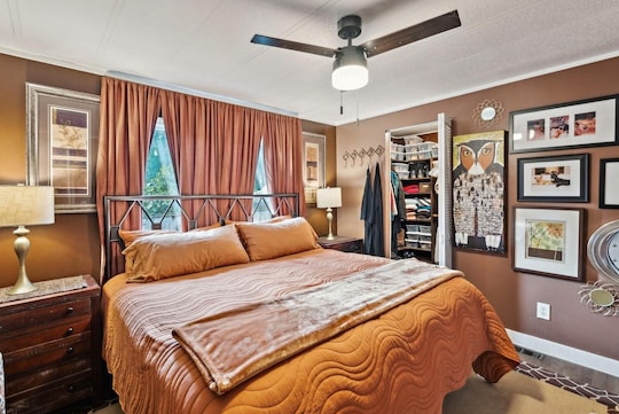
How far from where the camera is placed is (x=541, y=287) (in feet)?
9.22

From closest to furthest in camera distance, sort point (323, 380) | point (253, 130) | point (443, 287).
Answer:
point (323, 380)
point (443, 287)
point (253, 130)

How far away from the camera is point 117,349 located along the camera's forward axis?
5.44 feet

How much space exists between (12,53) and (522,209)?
4332mm

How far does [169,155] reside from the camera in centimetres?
293

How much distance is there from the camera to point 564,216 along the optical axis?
2648 mm

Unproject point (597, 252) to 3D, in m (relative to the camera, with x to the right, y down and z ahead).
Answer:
(2.29, 0.36, 2.49)

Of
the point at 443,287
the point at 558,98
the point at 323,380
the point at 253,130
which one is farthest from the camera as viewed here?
the point at 253,130

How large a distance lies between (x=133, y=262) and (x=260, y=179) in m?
1.79

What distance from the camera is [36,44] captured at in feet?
6.64

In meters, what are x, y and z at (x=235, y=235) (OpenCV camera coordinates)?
(-0.66, 0.25, 2.71)

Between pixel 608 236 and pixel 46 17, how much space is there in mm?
4193

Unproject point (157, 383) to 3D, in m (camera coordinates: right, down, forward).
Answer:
(-0.56, 0.65, 1.13)

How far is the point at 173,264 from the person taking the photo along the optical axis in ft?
7.29

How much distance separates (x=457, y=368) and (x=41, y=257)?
2915mm

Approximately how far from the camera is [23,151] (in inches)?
85.8

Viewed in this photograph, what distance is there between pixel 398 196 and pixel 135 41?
125 inches

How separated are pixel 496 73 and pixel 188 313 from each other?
10.2ft

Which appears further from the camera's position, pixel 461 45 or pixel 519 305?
pixel 519 305

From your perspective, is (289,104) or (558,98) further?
(289,104)

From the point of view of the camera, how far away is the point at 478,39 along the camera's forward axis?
2.10m

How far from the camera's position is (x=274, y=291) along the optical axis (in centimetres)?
186

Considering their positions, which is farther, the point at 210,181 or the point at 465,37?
the point at 210,181
